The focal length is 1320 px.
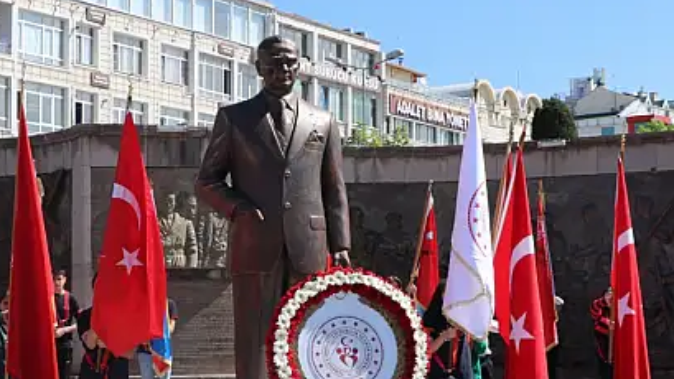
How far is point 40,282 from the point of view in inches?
406

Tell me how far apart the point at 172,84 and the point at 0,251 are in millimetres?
36432

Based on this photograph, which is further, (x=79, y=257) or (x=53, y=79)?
(x=53, y=79)

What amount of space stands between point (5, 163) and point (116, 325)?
887cm

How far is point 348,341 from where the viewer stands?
8.67 m

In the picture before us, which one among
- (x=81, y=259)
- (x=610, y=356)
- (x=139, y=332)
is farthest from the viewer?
(x=81, y=259)

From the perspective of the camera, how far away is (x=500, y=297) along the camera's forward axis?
1128cm

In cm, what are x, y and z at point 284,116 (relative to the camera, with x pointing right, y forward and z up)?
(-38, 958, 53)

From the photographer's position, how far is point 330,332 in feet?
28.3

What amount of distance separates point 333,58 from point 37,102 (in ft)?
93.5

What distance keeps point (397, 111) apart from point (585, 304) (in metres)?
56.6

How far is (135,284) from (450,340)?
2618 millimetres

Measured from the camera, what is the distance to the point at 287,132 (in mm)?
9528

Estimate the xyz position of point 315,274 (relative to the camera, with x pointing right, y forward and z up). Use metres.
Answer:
(-0.14, 8.84, -0.57)

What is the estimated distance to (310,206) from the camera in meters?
9.41

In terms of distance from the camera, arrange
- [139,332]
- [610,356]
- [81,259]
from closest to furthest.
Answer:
[139,332] < [610,356] < [81,259]

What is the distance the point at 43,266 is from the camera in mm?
10386

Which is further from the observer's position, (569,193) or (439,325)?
(569,193)

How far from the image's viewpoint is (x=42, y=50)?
49.2 metres

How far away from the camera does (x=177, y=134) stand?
17430 millimetres

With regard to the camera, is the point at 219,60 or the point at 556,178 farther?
the point at 219,60

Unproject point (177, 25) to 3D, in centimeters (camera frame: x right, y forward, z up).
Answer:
(-674, 5546, 691)

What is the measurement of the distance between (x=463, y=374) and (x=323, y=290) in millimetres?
2722
